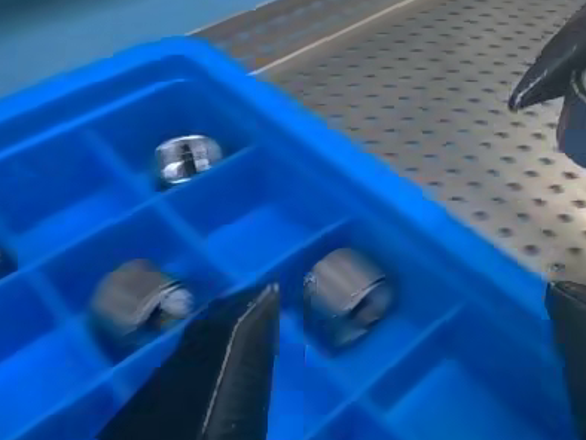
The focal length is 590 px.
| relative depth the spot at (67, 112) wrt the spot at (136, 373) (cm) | 7 |
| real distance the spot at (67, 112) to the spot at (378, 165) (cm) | 13 |
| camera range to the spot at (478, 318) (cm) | 19 |
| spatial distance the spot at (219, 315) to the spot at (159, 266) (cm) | 16 |
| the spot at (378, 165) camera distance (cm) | 22 |
